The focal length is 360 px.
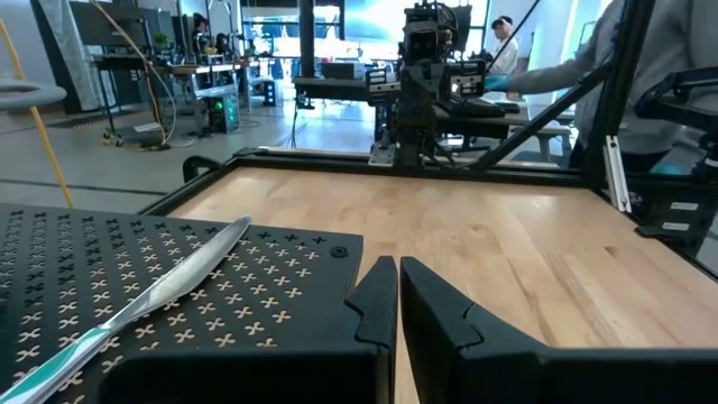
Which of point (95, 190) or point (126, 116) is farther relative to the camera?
point (126, 116)

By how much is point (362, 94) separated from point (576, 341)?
3.307ft

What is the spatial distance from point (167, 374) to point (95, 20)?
197.14 inches

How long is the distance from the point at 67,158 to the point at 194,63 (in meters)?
1.864

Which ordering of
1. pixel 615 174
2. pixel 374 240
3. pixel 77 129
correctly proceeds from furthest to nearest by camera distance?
pixel 77 129
pixel 615 174
pixel 374 240

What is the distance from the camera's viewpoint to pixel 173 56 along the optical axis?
4.503 meters

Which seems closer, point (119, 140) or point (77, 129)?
point (119, 140)

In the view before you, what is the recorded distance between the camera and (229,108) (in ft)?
15.942

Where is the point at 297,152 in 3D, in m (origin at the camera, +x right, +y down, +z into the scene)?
(-0.145, -0.121, 0.820)

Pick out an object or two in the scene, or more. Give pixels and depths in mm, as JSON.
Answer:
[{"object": "thin blue-and-white stick", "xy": [147, 296], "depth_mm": 143}]

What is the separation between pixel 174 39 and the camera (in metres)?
4.687

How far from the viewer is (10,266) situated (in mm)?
165

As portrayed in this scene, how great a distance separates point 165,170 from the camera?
3366 mm

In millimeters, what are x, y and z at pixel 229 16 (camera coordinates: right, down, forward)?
(-1961, -2800, 5331)

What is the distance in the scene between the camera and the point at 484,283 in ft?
1.327

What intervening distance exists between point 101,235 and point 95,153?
176.33 inches

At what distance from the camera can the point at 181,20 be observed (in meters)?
4.673

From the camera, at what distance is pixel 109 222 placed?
0.210m
